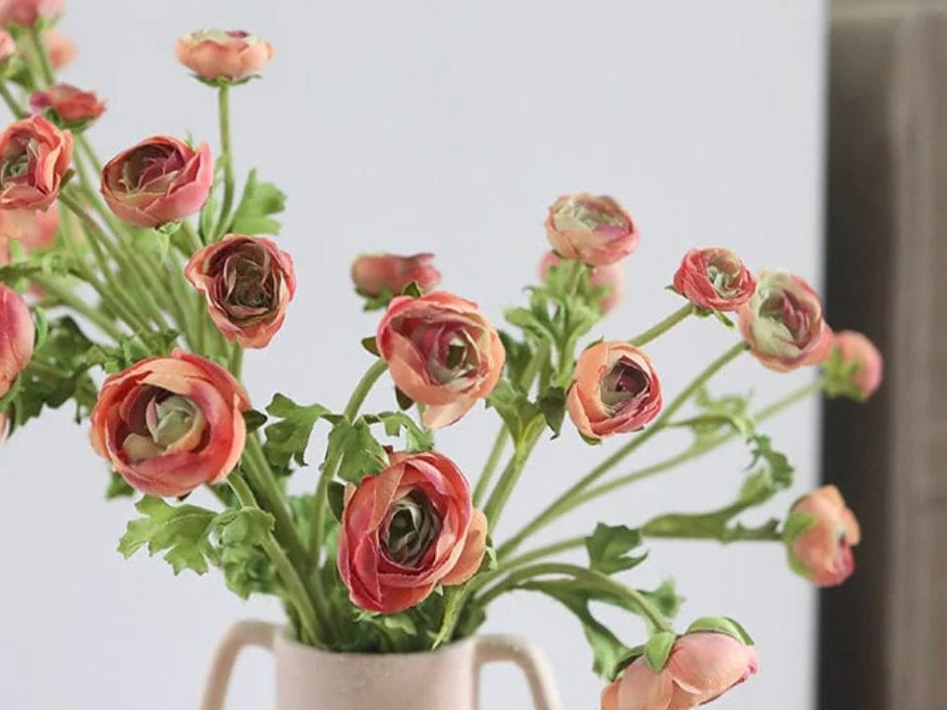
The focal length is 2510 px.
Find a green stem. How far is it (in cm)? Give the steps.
Position in the image: (621, 453)
Edges: (502, 556), (745, 343)
Size in pixels = sqrt((745 - 502)^2 + (556 - 343)^2) = 323 px
Physical size ≈ 15.5 cm
Depth = focal length * physical size / size in pixels = 2510 * 15.5 / 323 = 120.4 cm
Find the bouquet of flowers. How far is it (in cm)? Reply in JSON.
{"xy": [374, 462], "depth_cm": 104.8}
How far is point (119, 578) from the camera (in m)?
1.463
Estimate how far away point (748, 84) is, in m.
1.435
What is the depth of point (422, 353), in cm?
101.0
